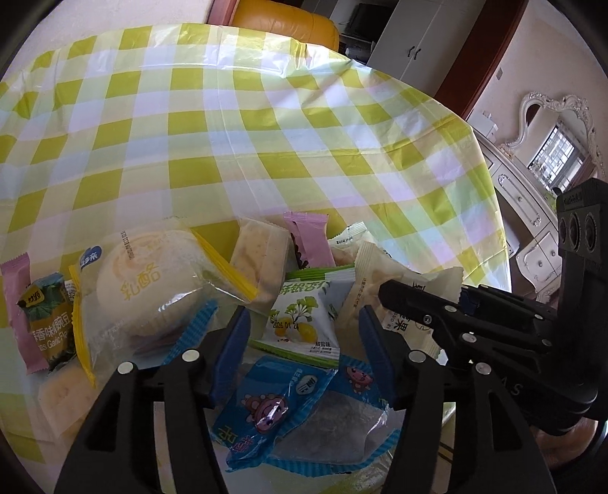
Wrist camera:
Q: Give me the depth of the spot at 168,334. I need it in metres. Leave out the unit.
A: 0.111
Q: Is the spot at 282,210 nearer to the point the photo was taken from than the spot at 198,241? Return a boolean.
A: False
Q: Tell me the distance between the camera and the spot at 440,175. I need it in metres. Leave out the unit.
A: 0.329
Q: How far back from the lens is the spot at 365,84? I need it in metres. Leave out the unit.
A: 0.402
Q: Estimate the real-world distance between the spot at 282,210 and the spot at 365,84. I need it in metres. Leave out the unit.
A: 0.401
